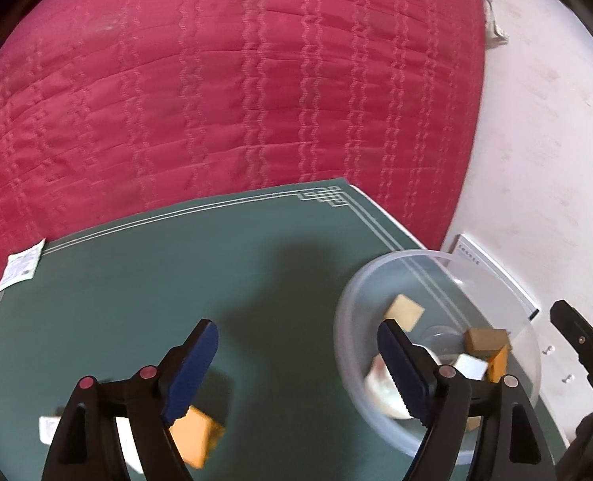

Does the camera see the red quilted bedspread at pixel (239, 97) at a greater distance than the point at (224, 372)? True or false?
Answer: true
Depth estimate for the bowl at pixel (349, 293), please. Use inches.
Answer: 8.0 in
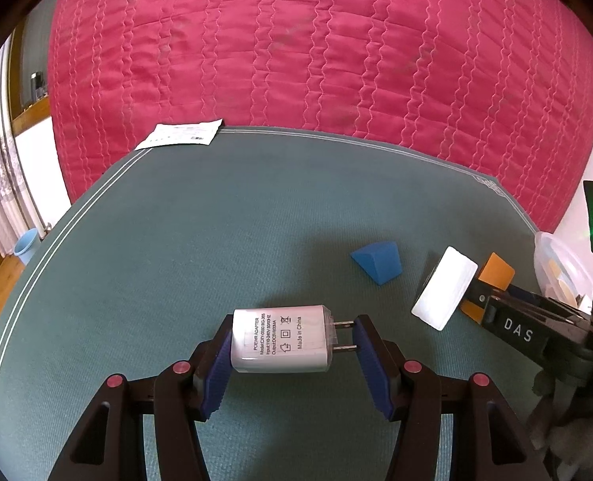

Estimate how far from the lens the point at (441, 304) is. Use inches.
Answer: 5.9 in
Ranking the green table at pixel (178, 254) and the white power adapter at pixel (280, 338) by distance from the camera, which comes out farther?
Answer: the green table
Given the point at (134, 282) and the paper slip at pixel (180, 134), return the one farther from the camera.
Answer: the paper slip at pixel (180, 134)
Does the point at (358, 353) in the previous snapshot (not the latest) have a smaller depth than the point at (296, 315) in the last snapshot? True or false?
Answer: false
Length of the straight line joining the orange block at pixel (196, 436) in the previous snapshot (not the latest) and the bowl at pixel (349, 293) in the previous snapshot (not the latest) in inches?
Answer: 6.5 in
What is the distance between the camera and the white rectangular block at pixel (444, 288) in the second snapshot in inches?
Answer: 6.0 in
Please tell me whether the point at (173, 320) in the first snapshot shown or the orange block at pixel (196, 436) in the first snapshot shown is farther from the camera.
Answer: the point at (173, 320) in the first snapshot shown
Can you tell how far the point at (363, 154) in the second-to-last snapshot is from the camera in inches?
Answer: 19.1 in
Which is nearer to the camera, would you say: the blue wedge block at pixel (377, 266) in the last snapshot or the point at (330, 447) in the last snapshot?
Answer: the point at (330, 447) in the last snapshot
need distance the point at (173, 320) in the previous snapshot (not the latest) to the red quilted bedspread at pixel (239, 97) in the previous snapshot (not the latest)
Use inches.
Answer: 13.5 in
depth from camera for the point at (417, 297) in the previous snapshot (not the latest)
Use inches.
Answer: 9.4 in
